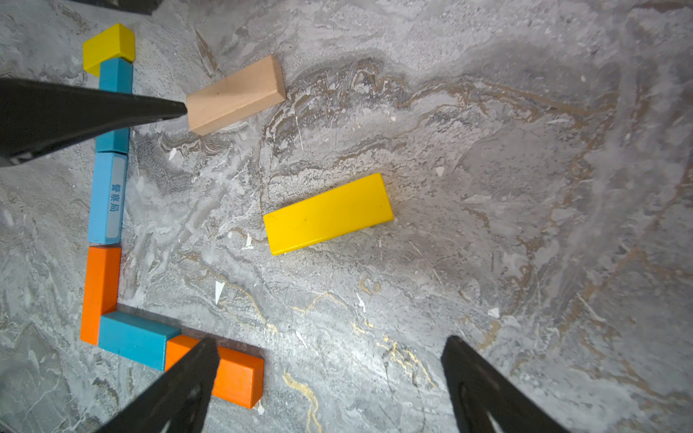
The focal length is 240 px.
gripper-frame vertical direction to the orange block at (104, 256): Down.
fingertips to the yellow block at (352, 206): 8.7 centimeters.
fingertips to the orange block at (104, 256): 27.1 centimeters.
